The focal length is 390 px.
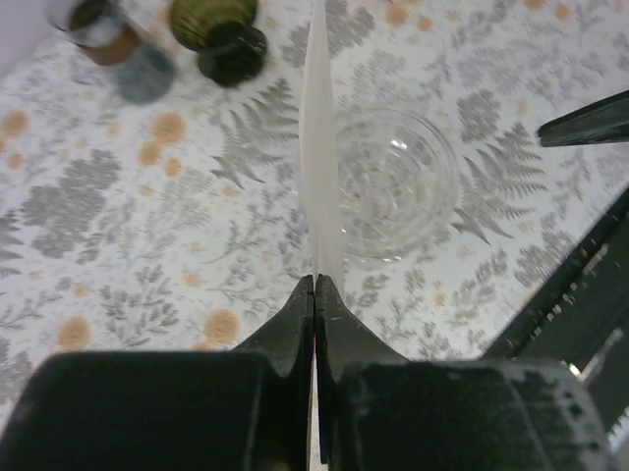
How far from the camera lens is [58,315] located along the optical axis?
46.3cm

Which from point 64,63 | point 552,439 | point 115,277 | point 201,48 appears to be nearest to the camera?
point 552,439

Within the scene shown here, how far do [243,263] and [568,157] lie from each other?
0.406 meters

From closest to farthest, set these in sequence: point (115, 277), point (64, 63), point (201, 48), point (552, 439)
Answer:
point (552, 439), point (201, 48), point (115, 277), point (64, 63)

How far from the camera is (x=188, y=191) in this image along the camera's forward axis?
48.0 cm

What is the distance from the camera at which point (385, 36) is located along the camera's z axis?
500 mm

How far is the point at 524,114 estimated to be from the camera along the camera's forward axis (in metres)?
0.466

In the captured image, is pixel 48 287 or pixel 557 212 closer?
pixel 557 212

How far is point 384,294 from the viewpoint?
43.9 cm

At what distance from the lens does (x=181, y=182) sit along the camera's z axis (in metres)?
0.484

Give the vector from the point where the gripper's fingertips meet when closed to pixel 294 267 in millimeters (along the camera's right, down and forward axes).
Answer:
(-29, 16, 303)

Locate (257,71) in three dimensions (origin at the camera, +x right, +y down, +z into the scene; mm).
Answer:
(-81, -212, 491)

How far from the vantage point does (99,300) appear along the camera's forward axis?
1.519ft

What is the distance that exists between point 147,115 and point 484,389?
0.558 m

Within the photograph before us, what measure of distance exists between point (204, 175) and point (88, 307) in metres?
0.213

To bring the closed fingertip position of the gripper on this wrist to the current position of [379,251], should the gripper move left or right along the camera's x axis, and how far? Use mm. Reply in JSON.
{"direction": "right", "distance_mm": 71}

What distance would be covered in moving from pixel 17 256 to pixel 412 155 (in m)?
0.511

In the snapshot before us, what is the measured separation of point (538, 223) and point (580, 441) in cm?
47.2

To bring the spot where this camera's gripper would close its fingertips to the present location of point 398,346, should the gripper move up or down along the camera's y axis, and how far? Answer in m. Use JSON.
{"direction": "down", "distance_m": 0.103}

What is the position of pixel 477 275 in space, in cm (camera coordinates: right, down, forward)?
(17.7, 4.4, 43.5)

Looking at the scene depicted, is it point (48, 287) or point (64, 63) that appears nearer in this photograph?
point (48, 287)

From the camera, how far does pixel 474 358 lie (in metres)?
0.405

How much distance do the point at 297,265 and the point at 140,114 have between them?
0.962ft

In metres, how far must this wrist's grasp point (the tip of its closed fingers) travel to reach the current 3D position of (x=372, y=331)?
0.302

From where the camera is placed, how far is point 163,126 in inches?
19.70

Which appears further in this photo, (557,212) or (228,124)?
(228,124)

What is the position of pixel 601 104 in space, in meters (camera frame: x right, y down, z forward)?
(0.079, -0.037, 0.107)
